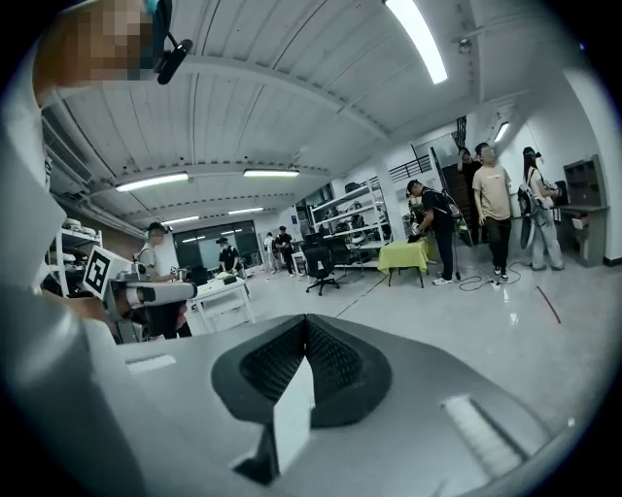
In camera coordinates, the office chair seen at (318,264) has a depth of 2.7m.
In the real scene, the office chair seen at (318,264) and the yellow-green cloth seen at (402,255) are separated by 1.4m, point to point.
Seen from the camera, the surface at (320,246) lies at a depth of 2.7m.
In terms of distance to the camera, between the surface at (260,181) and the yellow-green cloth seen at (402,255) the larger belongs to the surface at (260,181).
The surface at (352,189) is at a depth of 3.2m.
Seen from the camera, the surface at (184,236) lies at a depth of 4.5m.
